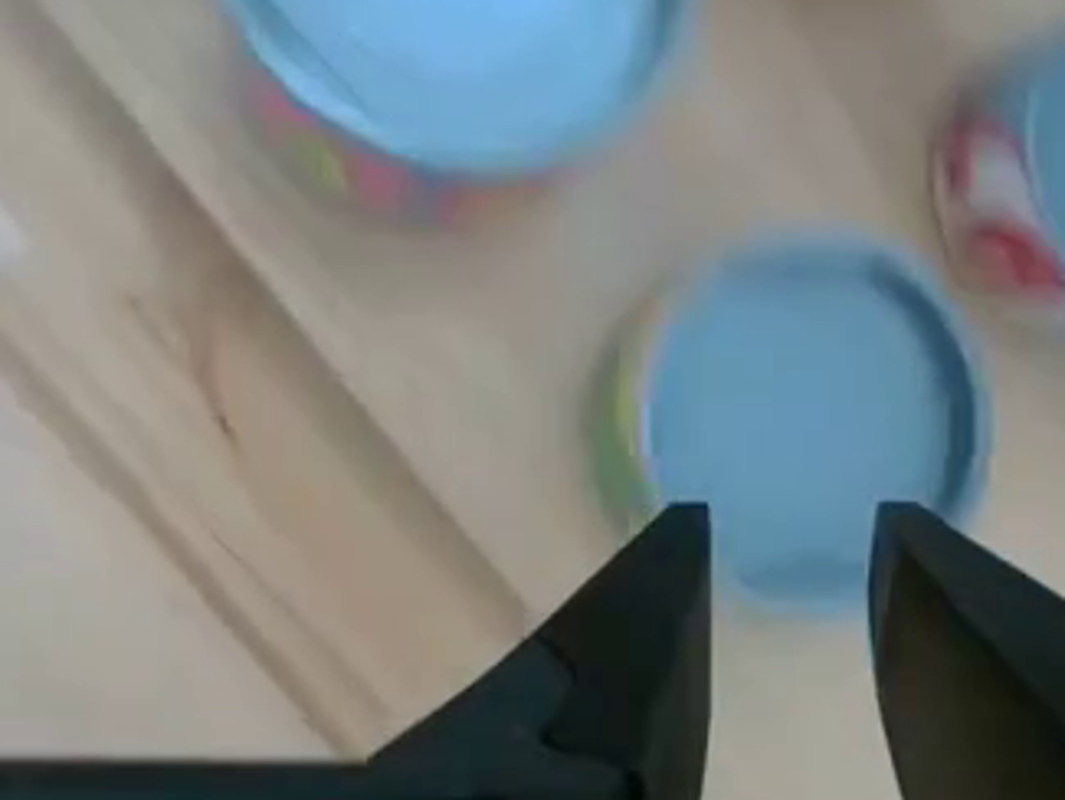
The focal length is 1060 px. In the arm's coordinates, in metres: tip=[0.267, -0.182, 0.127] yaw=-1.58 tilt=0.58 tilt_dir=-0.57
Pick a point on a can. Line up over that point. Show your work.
Can: pixel (460, 18)
Going straight down, the gripper lands at: (592, 529)
Gap right in the picture: about -0.033 m
Gap up in the picture: about 0.067 m
Picture right, in the arm's axes = (cos(yaw), sin(yaw)) = (cos(-1.58), sin(-1.58)) = (-0.009, -1.000)
Picture up, in the arm's axes = (-sin(yaw), cos(yaw)) = (1.000, -0.009)
Move = gap right * picture right + gap up * picture up = -0.033 * (-0.009, -1.000) + 0.067 * (1.000, -0.009) = (0.067, 0.032) m
New position = tip + move = (0.267, -0.182) + (0.067, 0.032) = (0.334, -0.150) m
Length of the move = sqrt(0.067^2 + 0.032^2) = 0.074 m
Lined up before moving (within 0.02 m)? 0.074 >= 0.02, so no
